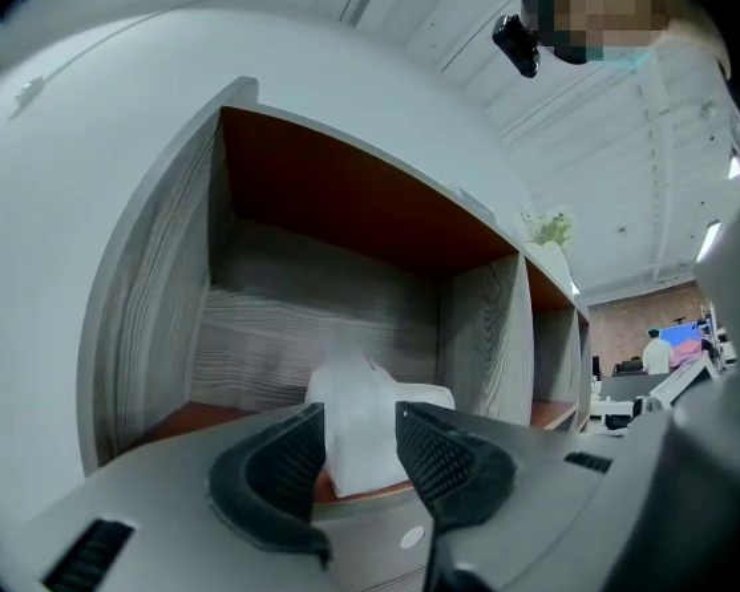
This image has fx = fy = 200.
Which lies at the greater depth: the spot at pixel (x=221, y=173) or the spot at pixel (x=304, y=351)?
The spot at pixel (x=304, y=351), it's more distant.
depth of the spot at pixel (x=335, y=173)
I'd say 137 millimeters.
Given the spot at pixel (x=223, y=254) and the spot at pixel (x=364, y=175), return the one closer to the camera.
The spot at pixel (x=364, y=175) is closer.
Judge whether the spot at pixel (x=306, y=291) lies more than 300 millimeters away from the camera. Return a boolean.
false
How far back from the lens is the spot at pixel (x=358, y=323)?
It's 230 millimeters away.
